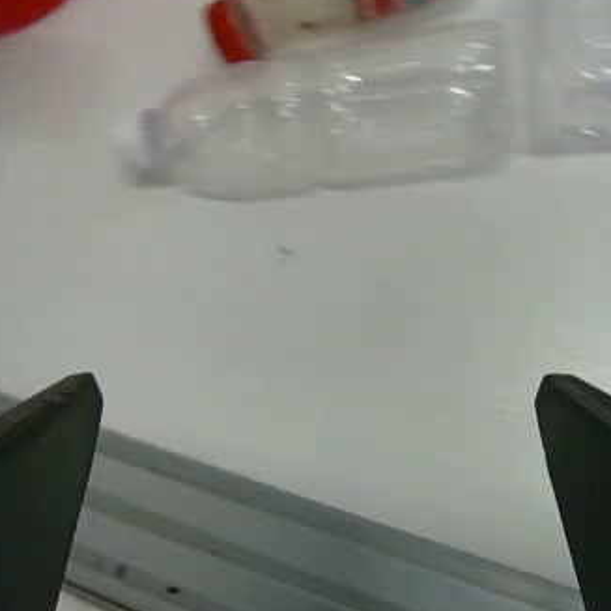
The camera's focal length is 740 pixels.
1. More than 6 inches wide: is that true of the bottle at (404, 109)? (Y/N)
N
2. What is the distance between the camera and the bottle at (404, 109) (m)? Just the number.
0.383
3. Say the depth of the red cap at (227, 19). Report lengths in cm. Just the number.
40.5
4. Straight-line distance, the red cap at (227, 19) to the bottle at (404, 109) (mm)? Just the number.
112
